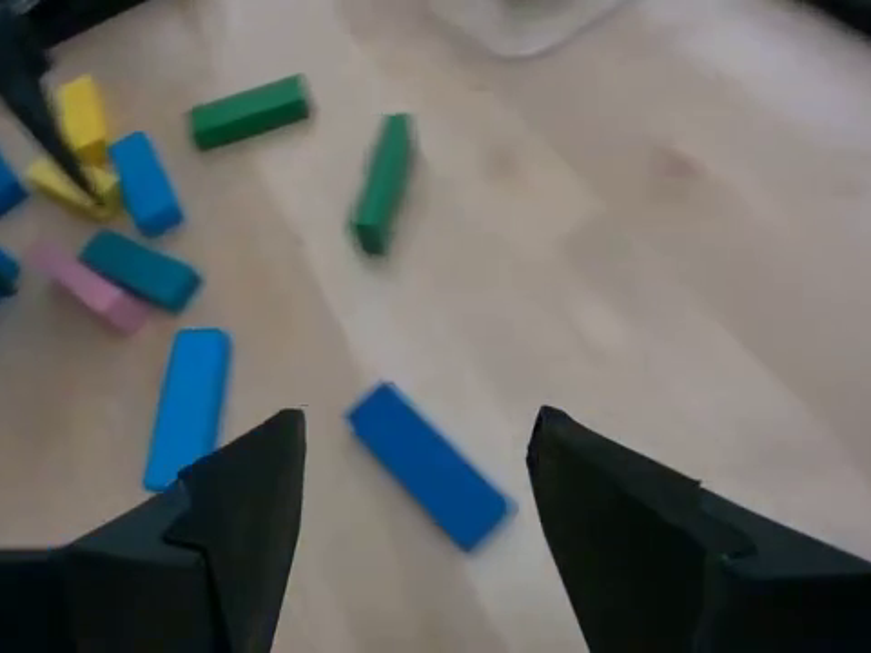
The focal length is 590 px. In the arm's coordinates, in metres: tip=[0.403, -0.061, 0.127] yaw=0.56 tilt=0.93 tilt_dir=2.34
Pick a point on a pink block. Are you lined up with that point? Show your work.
Pink block: pixel (118, 307)
Going straight down, the gripper lands at: (490, 559)
Error right in the image: about -0.168 m
Error up in the image: about 0.120 m
Image right, in the arm's axes = (cos(yaw), sin(yaw)) = (cos(0.56), sin(0.56)) = (0.847, 0.531)
Image up, in the arm's axes = (-sin(yaw), cos(yaw)) = (-0.531, 0.847)
Move = error right * image right + error up * image up = -0.168 * (0.847, 0.531) + 0.120 * (-0.531, 0.847) = (-0.206, 0.012) m
Goal = tip + move = (0.403, -0.061) + (-0.206, 0.012) = (0.197, -0.049) m
Distance to move = sqrt((-0.206)^2 + 0.012^2) = 0.206 m
Lined up (within 0.02 m)? 0.206 >= 0.02, so no
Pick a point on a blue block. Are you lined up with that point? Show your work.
Blue block: pixel (465, 505)
Going straight down, the gripper lands at: (490, 559)
Error right in the image: about -0.007 m
Error up in the image: about 0.016 m
Image right, in the arm's axes = (cos(yaw), sin(yaw)) = (cos(0.56), sin(0.56)) = (0.847, 0.531)
Image up, in the arm's axes = (-sin(yaw), cos(yaw)) = (-0.531, 0.847)
Move = error right * image right + error up * image up = -0.007 * (0.847, 0.531) + 0.016 * (-0.531, 0.847) = (-0.014, 0.010) m
Goal = tip + move = (0.403, -0.061) + (-0.014, 0.010) = (0.389, -0.051) m
Distance to move = sqrt((-0.014)^2 + 0.010^2) = 0.017 m
Lined up (within 0.02 m)? 0.017 < 0.02, so yes
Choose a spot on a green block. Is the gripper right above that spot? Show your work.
Green block: pixel (240, 116)
Going straight down, the gripper lands at: (490, 559)
Error right in the image: about -0.119 m
Error up in the image: about 0.252 m
Image right, in the arm's axes = (cos(yaw), sin(yaw)) = (cos(0.56), sin(0.56)) = (0.847, 0.531)
Image up, in the arm's axes = (-sin(yaw), cos(yaw)) = (-0.531, 0.847)
Move = error right * image right + error up * image up = -0.119 * (0.847, 0.531) + 0.252 * (-0.531, 0.847) = (-0.235, 0.150) m
Goal = tip + move = (0.403, -0.061) + (-0.235, 0.150) = (0.168, 0.089) m
Distance to move = sqrt((-0.235)^2 + 0.150^2) = 0.279 m
Lined up (within 0.02 m)? 0.279 >= 0.02, so no
